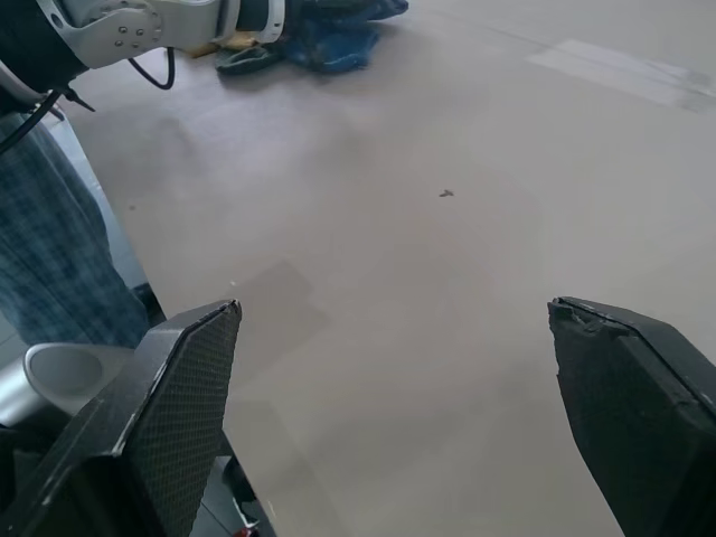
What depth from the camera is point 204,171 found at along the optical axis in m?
0.343

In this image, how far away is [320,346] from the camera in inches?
8.48

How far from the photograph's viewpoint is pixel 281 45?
0.440 m

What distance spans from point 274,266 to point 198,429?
18.8 centimetres

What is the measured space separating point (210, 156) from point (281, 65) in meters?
0.148

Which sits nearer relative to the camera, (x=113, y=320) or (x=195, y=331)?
(x=195, y=331)

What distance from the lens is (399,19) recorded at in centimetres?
48.7

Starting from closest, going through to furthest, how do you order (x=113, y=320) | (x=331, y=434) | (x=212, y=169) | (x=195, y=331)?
(x=195, y=331) → (x=331, y=434) → (x=212, y=169) → (x=113, y=320)

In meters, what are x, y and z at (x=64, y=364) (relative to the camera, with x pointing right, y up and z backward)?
(-0.259, -0.085, -0.393)

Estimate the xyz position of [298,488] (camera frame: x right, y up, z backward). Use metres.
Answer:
(-0.021, -0.086, -0.172)

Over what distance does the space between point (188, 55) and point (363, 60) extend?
222 millimetres

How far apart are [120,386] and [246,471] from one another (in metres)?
0.134

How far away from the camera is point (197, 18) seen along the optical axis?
1.109 feet

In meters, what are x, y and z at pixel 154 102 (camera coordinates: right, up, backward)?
(-0.196, 0.165, -0.435)

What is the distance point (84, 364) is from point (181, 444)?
0.408 m

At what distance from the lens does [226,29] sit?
35.7 centimetres

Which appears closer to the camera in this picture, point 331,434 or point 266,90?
point 331,434

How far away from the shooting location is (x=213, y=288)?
257 mm

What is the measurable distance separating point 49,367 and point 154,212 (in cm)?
19.0

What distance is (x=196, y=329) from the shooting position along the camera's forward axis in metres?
0.078

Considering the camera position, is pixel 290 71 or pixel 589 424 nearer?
pixel 589 424

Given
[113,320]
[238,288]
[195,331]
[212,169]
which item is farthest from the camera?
[113,320]

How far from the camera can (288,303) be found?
0.783ft
